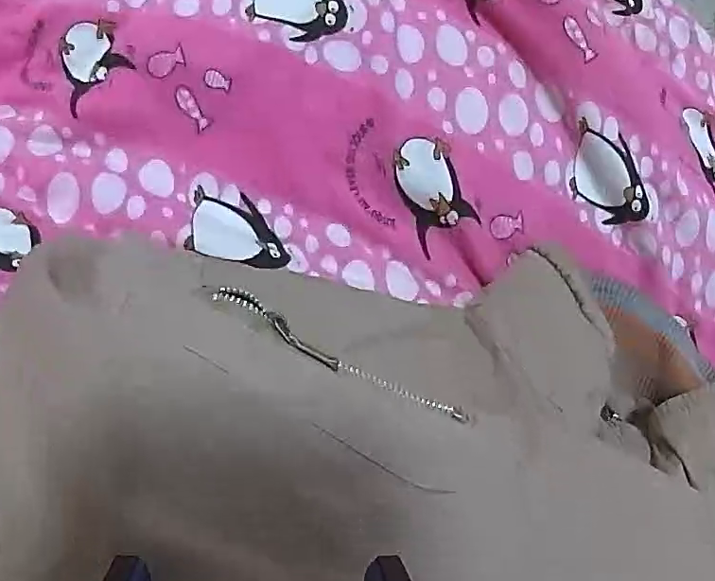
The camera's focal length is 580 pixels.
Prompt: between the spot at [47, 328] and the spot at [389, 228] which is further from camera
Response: The spot at [389, 228].

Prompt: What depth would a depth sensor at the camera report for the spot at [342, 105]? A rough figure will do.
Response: 28 cm.

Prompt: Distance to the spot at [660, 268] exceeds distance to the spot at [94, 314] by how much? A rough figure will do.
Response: 15 cm.

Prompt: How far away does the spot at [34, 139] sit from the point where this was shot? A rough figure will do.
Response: 25 cm.

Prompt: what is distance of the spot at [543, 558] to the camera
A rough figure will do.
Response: 16 cm.

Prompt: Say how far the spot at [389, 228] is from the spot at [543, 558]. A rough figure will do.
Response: 18 cm.

